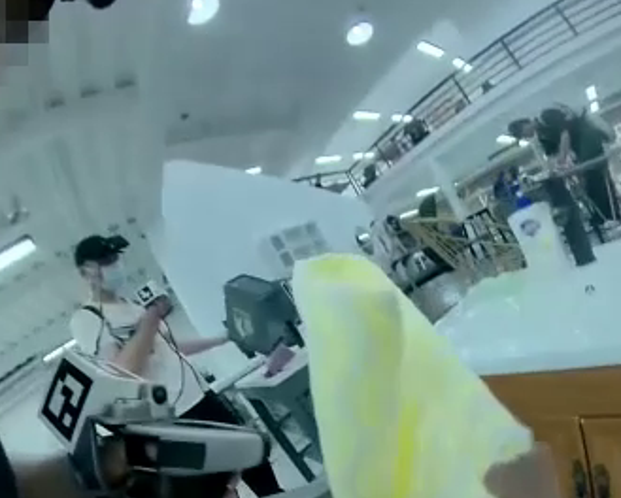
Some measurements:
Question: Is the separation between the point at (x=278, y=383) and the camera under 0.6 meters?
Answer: No

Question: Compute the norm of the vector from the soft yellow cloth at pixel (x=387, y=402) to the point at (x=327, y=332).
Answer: 0.03 meters

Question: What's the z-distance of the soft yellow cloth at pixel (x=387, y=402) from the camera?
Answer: 0.07 meters

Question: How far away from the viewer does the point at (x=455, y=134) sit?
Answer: 5.42 meters

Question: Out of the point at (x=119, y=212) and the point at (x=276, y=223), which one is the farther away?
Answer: The point at (x=276, y=223)

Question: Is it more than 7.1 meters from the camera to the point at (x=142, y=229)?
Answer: No

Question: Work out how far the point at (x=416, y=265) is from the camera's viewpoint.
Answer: 2.05 meters

